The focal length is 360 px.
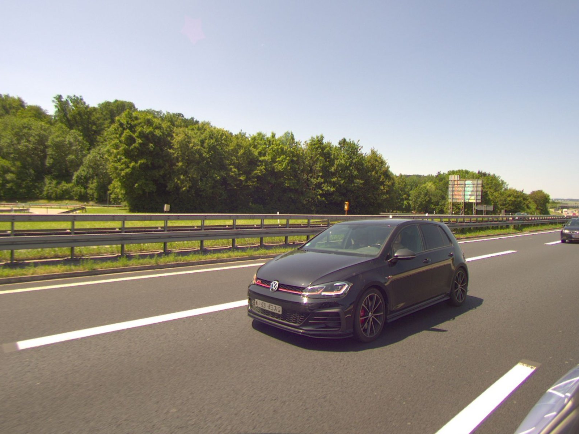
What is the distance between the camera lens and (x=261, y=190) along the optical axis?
54723mm

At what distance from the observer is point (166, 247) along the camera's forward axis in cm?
1183

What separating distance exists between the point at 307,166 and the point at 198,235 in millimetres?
46569

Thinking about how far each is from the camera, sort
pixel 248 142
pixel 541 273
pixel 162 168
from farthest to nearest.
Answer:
1. pixel 248 142
2. pixel 162 168
3. pixel 541 273

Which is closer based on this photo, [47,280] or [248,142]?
[47,280]

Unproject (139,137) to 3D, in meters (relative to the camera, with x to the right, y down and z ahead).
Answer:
(-17.95, -9.15, 41.95)

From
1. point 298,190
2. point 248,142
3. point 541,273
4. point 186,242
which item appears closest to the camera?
point 541,273

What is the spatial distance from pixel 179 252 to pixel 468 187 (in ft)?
229

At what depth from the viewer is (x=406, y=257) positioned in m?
5.04

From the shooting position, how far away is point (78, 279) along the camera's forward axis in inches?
312

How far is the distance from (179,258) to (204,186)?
34.7m

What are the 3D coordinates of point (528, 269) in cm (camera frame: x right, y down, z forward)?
(656, 139, 1024)

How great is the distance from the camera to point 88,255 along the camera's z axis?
9.93 metres

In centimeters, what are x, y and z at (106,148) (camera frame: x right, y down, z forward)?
(-2404, -871, 4602)

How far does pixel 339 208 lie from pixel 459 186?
28717mm

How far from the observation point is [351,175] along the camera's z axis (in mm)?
59283

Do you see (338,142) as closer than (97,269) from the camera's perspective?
No

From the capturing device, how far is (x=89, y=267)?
8.89m

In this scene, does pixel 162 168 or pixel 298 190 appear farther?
pixel 298 190

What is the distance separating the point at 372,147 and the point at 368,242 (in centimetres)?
5746

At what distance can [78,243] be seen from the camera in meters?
9.25

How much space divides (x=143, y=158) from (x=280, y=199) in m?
21.1

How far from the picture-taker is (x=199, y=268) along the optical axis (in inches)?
392
